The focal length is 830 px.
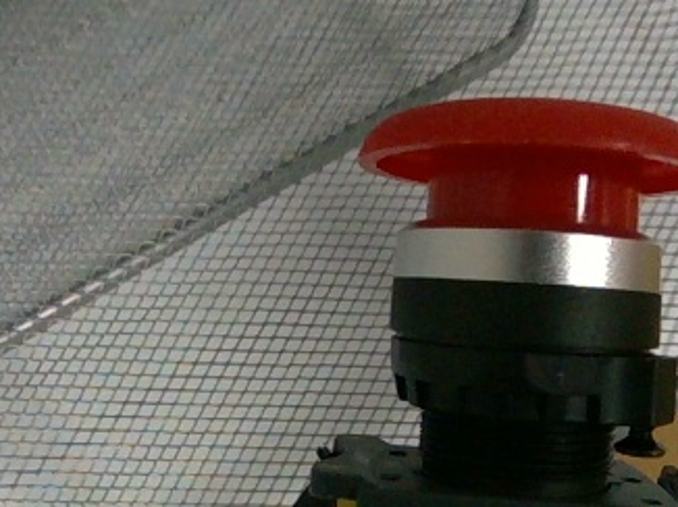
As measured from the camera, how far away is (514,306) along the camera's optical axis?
0.080 meters

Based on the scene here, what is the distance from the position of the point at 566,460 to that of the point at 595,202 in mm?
26

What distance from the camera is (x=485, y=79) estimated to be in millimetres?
269

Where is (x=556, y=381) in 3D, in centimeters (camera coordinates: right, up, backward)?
(2.1, -1.2, -7.8)

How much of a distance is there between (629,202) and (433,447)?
0.108 feet

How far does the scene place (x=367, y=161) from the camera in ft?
0.301

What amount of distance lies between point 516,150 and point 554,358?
2.0cm

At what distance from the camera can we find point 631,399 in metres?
0.080

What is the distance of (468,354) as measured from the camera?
8.1 cm

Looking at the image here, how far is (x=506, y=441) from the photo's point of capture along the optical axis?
0.081m

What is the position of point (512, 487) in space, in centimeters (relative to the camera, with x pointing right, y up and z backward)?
(1.7, -2.3, -8.0)

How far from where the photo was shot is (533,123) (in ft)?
0.260

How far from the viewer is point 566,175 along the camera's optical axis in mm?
82

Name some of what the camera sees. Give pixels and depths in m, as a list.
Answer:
- button [537, 318]: 0.079 m

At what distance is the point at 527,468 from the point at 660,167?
3.4 centimetres
